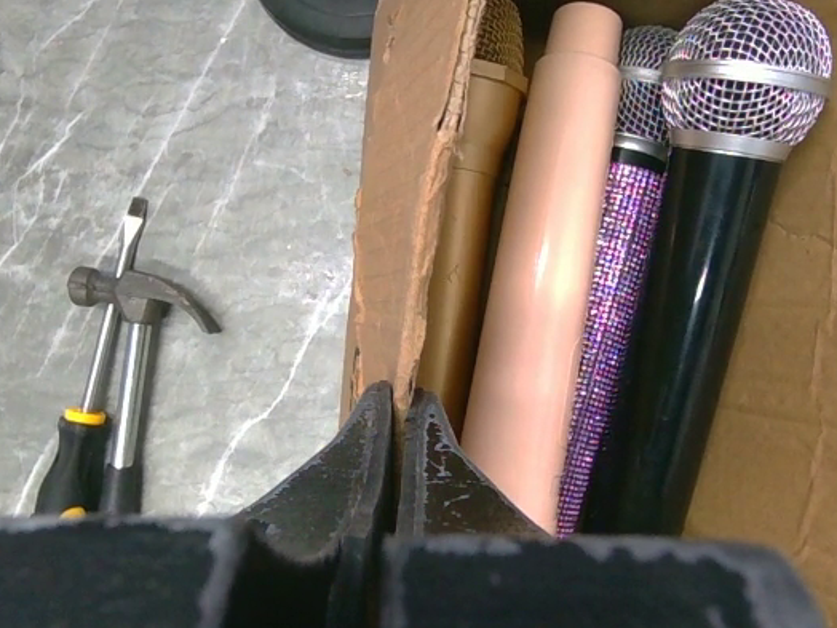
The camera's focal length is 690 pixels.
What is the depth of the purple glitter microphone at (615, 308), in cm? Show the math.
Real size ≈ 16.1 cm
Edges: (594, 464), (654, 26)
Size in the image = √((654 − 594)² + (464 − 26)²) = 442 px
Distance = focal length × real size ÷ size in the image = 690 × 16.1 ÷ 442 = 25.1 cm
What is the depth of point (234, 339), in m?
0.315
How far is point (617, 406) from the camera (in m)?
0.251
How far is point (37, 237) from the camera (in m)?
0.321
